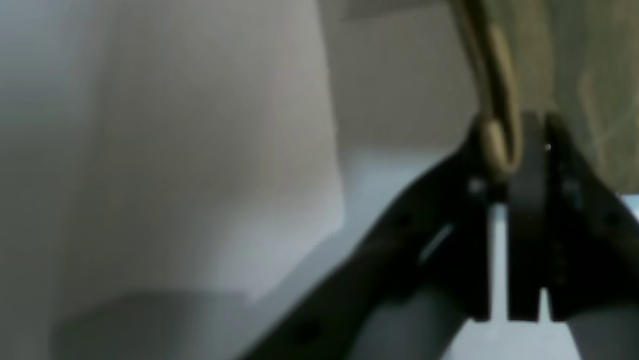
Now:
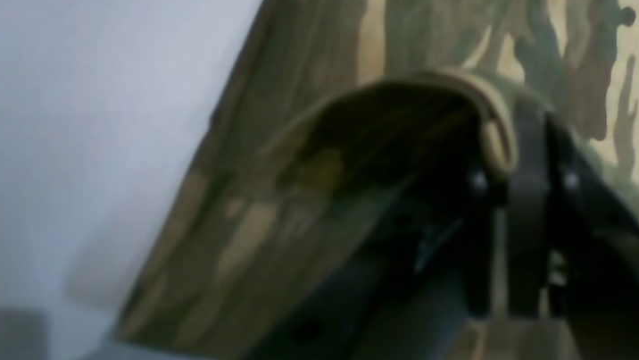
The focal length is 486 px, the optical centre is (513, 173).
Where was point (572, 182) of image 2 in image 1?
on the gripper
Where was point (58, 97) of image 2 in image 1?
out of view
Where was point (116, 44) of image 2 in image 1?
out of view
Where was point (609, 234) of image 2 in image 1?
on the gripper
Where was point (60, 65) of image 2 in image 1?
out of view
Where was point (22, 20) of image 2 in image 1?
out of view
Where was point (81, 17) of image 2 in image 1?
out of view
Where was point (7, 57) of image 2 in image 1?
out of view
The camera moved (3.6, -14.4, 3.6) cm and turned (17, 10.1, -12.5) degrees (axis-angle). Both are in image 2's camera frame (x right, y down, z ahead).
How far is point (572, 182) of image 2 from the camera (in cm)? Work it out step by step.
Match in image 1: it moves with the camera, so can't triangulate
Depth ≈ 9.3 cm
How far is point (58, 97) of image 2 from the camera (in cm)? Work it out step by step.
Match in image 1: out of view, so can't triangulate
Depth ≈ 12.8 cm
